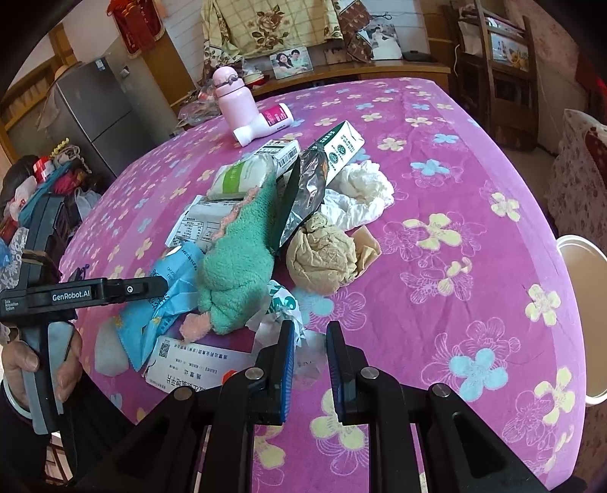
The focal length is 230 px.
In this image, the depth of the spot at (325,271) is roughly 5.7 in.
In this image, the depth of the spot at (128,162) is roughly 51.6 in.
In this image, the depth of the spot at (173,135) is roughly 68.3 in.
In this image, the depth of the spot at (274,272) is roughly 7.7 in.
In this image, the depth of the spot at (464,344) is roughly 4.8 in.
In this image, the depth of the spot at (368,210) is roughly 7.0 in.
